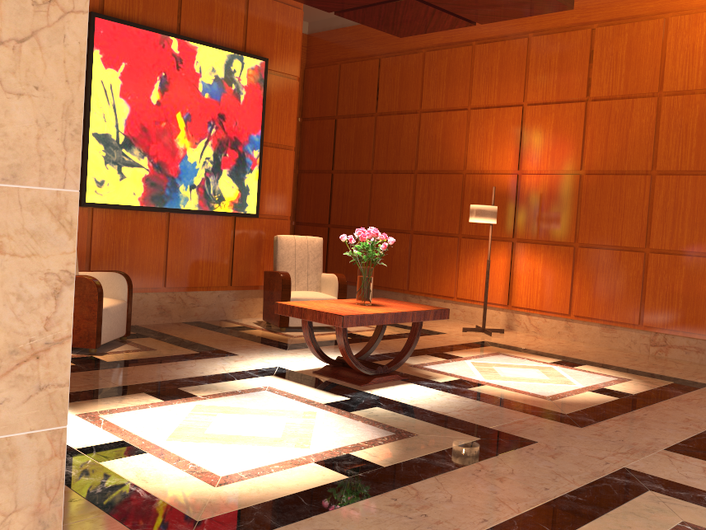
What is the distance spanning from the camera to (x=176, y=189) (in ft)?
24.0

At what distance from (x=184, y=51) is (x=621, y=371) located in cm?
513

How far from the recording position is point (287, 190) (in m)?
8.39

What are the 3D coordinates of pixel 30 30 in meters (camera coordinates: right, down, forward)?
(-0.76, -0.55, 1.73)

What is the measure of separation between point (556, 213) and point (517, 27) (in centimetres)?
230

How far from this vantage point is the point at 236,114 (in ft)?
25.4

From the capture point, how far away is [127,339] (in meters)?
6.46

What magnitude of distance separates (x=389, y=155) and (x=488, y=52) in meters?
1.97

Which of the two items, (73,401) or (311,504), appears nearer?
(311,504)

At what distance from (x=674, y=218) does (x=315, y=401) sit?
452cm

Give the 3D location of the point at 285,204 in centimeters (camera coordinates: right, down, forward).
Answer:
(-77, -70, 839)

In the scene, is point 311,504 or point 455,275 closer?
point 311,504

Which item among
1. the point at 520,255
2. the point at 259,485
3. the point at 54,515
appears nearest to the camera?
the point at 54,515

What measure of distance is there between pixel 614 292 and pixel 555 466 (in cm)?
444

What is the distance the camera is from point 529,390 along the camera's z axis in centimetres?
541

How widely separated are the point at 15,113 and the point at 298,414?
116 inches

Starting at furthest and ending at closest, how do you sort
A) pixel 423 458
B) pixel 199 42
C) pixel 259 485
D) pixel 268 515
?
pixel 199 42
pixel 423 458
pixel 259 485
pixel 268 515

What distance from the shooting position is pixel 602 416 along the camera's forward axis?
4.75m

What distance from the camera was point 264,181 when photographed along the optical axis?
8.15 metres

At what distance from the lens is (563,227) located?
8121 mm

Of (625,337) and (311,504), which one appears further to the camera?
(625,337)

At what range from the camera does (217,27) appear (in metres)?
7.54

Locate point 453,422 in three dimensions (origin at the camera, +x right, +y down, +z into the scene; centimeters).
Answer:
(60, 95, 439)
